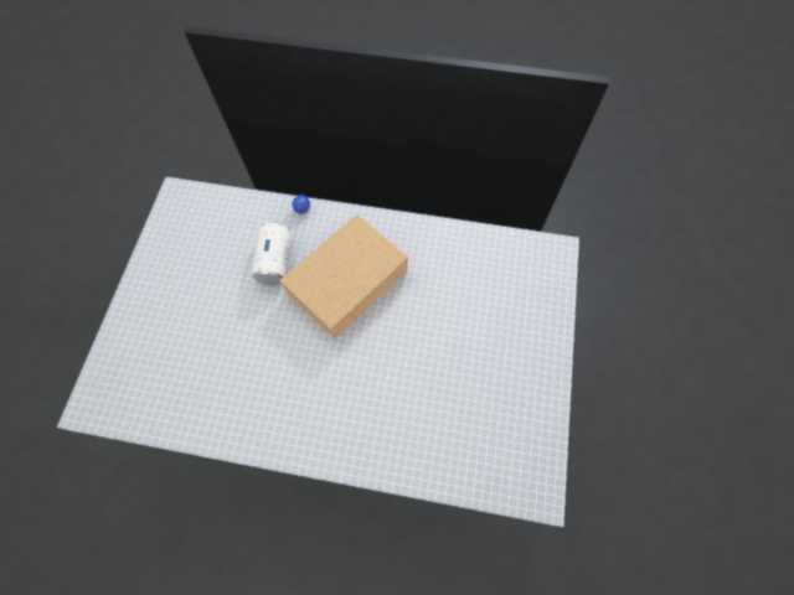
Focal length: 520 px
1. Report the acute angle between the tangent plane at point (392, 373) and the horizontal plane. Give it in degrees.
0
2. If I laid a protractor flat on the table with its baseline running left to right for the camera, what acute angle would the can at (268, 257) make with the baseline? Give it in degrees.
88
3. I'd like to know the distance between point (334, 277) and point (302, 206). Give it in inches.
8
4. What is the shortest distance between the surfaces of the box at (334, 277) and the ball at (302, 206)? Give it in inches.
4
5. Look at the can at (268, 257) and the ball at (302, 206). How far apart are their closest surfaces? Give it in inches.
2
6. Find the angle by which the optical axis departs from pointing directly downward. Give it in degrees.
23
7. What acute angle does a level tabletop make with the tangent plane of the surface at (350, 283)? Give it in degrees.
0
